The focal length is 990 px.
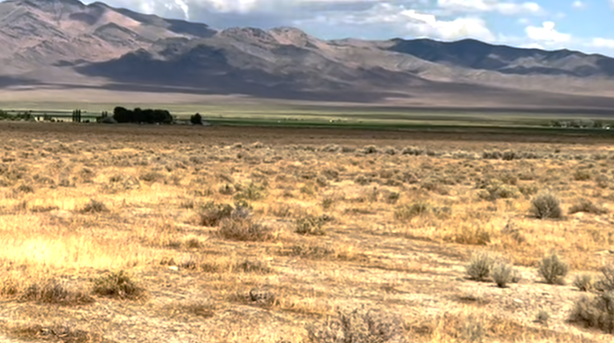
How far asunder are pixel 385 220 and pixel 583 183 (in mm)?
18738

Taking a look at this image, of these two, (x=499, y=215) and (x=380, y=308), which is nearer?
(x=380, y=308)

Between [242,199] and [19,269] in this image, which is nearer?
[19,269]

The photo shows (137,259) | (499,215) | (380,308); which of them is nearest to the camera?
(380,308)

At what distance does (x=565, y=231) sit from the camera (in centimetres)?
2559

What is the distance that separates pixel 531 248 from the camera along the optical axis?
72.4ft

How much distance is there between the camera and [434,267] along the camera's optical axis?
1906 cm

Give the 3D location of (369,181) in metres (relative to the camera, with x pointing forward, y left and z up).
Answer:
(41.02, -2.48, -0.40)

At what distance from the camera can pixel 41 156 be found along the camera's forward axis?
52244 mm

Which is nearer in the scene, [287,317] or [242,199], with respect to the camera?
[287,317]

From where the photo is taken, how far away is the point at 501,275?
56.5 feet

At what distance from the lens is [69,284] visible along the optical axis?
14389mm

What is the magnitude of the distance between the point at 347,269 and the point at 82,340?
7424mm

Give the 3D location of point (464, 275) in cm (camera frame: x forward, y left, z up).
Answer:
(1823, -277, -186)

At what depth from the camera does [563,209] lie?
3111 centimetres

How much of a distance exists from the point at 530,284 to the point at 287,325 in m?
6.00

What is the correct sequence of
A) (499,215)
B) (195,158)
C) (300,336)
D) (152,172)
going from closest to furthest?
(300,336) → (499,215) → (152,172) → (195,158)

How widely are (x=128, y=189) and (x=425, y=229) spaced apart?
12.1 metres

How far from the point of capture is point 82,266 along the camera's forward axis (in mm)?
16312

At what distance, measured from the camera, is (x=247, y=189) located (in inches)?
1320

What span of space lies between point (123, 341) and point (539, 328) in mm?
5746

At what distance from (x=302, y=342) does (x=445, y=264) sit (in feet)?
27.1

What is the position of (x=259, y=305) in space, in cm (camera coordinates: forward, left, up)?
(1444, 70, -196)
